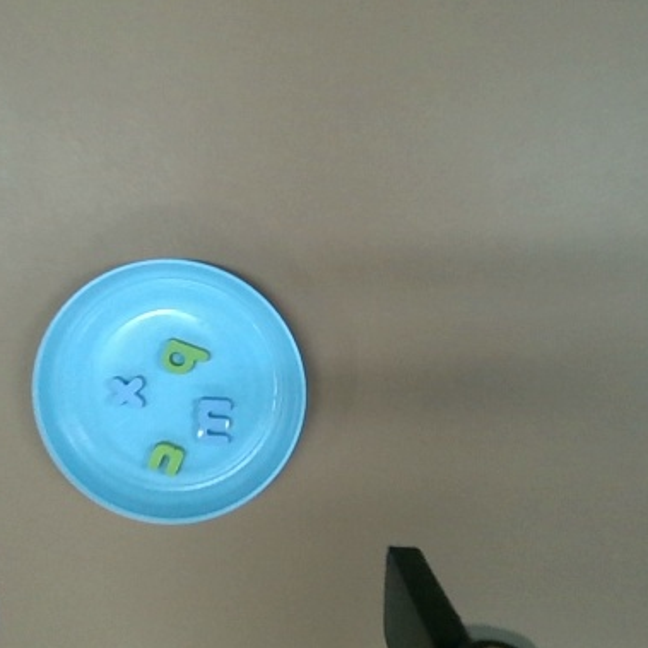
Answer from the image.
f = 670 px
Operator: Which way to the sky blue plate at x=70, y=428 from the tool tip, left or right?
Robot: left
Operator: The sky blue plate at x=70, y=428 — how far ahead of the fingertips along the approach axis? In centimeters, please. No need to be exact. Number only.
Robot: 34
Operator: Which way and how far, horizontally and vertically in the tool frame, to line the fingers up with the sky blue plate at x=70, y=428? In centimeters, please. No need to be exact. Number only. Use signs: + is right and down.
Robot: -11, 4
